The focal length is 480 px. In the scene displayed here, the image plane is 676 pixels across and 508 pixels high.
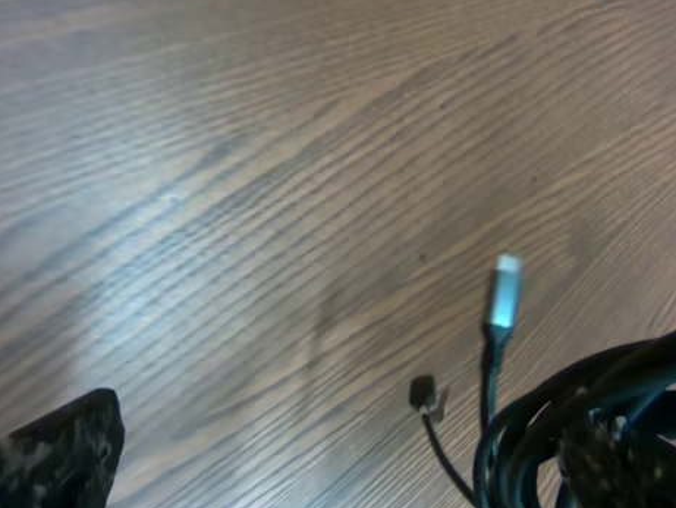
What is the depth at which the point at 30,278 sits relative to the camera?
209 millimetres

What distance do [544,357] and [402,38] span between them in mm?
255

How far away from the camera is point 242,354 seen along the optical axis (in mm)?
249

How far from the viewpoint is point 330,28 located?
0.299 meters

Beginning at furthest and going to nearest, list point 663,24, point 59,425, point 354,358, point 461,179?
point 663,24, point 461,179, point 354,358, point 59,425

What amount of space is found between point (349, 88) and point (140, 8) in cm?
12.4

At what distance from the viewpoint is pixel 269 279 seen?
10.26 inches

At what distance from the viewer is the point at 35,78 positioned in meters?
0.219

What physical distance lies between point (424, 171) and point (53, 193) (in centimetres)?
21.6

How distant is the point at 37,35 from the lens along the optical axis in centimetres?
22.1

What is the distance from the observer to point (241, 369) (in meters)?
0.248

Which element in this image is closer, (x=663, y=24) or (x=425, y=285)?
(x=425, y=285)

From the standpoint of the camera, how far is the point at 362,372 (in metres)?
0.281

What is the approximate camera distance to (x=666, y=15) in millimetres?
511

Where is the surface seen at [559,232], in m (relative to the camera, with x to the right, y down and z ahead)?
(0.180, -0.017, 0.381)

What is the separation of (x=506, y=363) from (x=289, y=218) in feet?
0.620

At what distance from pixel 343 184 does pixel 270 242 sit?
61 mm

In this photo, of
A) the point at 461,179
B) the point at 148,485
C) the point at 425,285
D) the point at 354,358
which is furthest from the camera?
the point at 461,179

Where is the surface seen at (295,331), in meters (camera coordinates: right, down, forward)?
(-0.023, 0.042, 0.264)

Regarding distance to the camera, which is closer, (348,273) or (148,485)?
(148,485)

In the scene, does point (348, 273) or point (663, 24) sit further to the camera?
point (663, 24)

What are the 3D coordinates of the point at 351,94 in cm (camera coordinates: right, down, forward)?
(0.8, -10.1, 30.0)

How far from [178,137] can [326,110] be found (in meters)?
0.091
